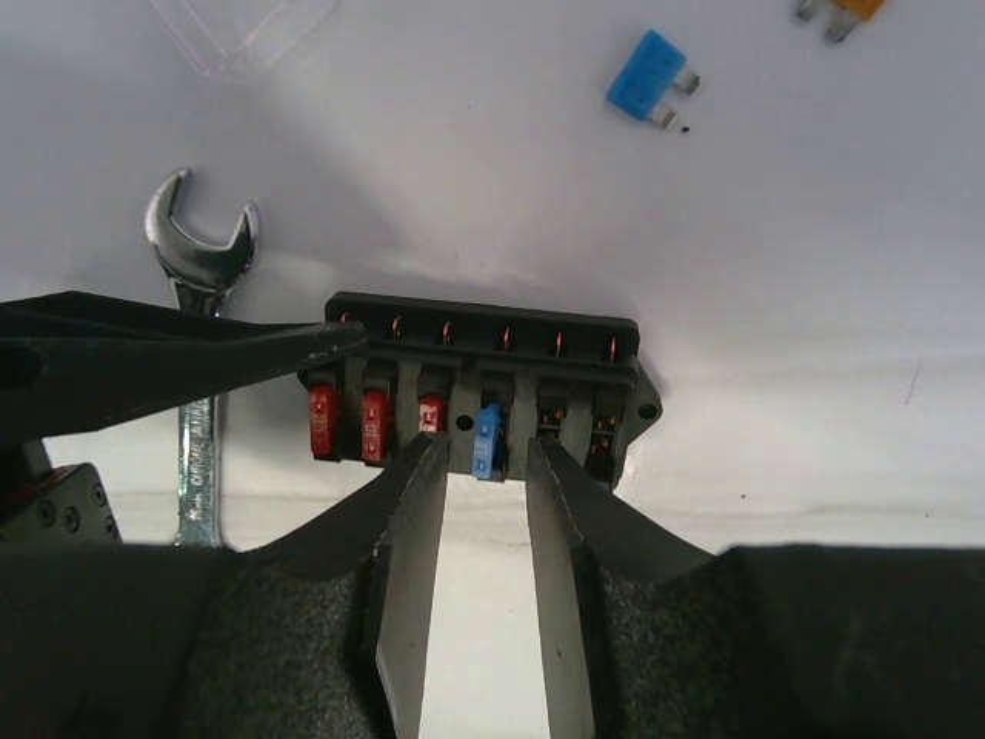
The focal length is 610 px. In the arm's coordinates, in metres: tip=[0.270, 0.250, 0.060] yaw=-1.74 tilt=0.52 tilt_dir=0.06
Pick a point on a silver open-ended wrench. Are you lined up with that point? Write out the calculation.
Silver open-ended wrench: at (203, 270)
Spot straight below the gripper: (485, 413)
Offset right in the image ≈ -0.090 m
Offset up in the image ≈ 0.033 m
Image right, in the arm's axes = (cos(yaw), sin(yaw)) = (cos(-1.74), sin(-1.74)) = (-0.168, -0.986)
Image up, in the arm's axes = (-sin(yaw), cos(yaw)) = (0.986, -0.168)
Move = offset right × image right + offset up × image up = -0.090 × (-0.168, -0.986) + 0.033 × (0.986, -0.168) = (0.048, 0.083) m
Target = tip + move = (0.270, 0.250) + (0.048, 0.083) = (0.318, 0.333) m
Distance to move = √(0.048² + 0.083²) = 0.096 m
Lined up (within 0.02 m)? 0.096 ≥ 0.02, so no
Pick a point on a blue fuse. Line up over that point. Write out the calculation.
Blue fuse: at (654, 68)
Spot straight below the gripper: (485, 413)
Offset right in the image ≈ 0.040 m
Offset up in the image ≈ 0.087 m
Image right, in the arm's axes = (cos(yaw), sin(yaw)) = (cos(-1.74), sin(-1.74)) = (-0.168, -0.986)
Image up, in the arm's axes = (-sin(yaw), cos(yaw)) = (0.986, -0.168)
Move = offset right × image right + offset up × image up = 0.040 × (-0.168, -0.986) + 0.087 × (0.986, -0.168) = (0.079, -0.054) m
Target = tip + move = (0.270, 0.250) + (0.079, -0.054) = (0.349, 0.196) m
Distance to move = √(0.079² + (-0.054)²) = 0.096 m
Lined up before the move (within 0.02 m)? 0.096 ≥ 0.02, so no
